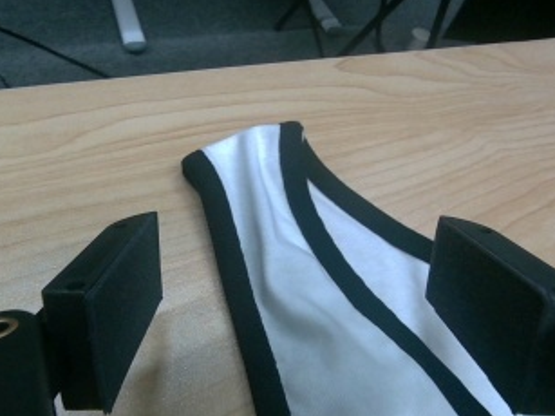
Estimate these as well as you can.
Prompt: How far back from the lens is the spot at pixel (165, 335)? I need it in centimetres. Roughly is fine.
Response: That's 12 cm.

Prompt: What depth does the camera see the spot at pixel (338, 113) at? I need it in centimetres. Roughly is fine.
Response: Looks like 19 cm.

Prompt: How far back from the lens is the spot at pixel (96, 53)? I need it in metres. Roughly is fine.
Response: It's roughly 1.21 m from the lens.

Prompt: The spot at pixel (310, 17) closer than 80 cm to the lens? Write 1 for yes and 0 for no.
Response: 0

